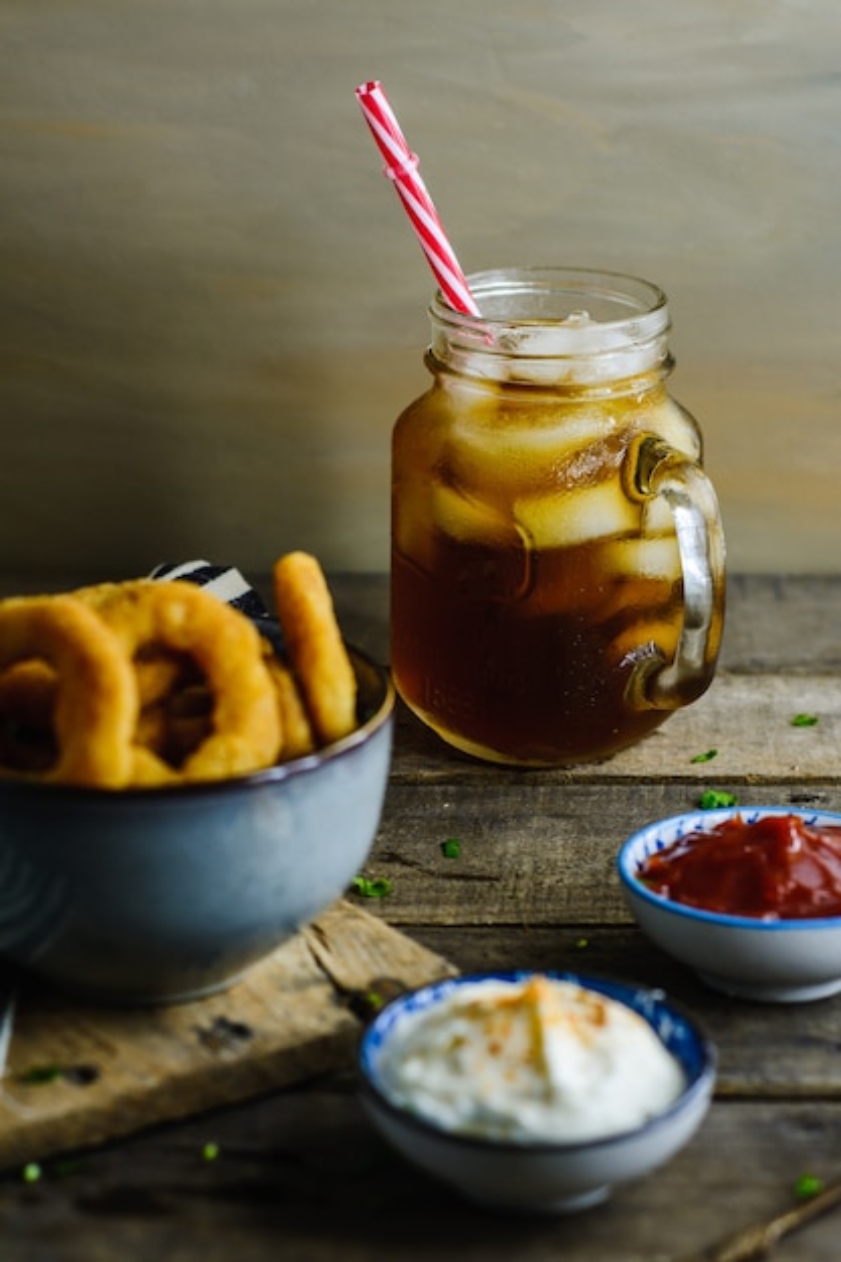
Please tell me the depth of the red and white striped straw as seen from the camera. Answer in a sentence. The range from the camera to the red and white striped straw is 79.0 cm.
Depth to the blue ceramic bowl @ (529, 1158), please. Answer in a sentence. Measured from the camera, the blue ceramic bowl @ (529, 1158) is 54.1 cm away.
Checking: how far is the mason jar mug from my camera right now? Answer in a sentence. The mason jar mug appears at a camera distance of 76.4 cm.
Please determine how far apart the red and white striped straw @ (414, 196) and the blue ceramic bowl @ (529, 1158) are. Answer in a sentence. The distance from the red and white striped straw @ (414, 196) to the blue ceramic bowl @ (529, 1158) is 34.2 cm.
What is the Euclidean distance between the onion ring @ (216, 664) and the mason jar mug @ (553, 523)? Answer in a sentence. From the onion ring @ (216, 664) to the mason jar mug @ (553, 523) it is 18.0 cm.
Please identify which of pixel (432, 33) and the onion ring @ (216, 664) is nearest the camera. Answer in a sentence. Of pixel (432, 33) and the onion ring @ (216, 664), the camera is closer to the onion ring @ (216, 664).
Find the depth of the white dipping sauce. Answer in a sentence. The depth of the white dipping sauce is 56.1 cm.
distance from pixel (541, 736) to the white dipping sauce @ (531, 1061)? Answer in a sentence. In the real scene, pixel (541, 736) and the white dipping sauce @ (531, 1061) are separated by 23.5 cm, point to point.
